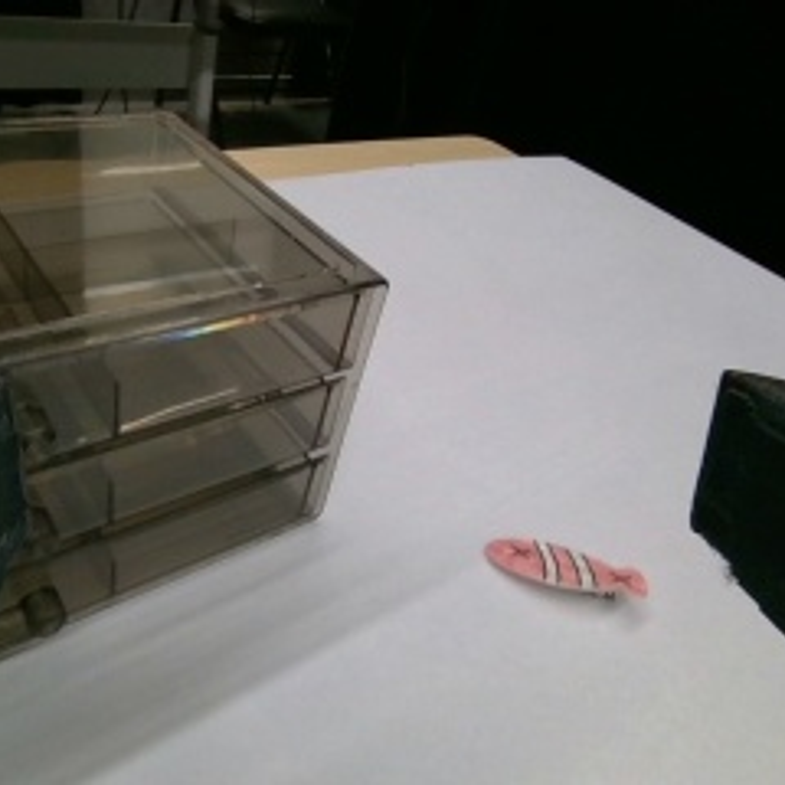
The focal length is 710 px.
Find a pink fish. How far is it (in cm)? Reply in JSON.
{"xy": [567, 570], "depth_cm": 26.2}
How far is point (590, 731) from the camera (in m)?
0.221
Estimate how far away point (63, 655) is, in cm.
20.6
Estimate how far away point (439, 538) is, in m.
0.270
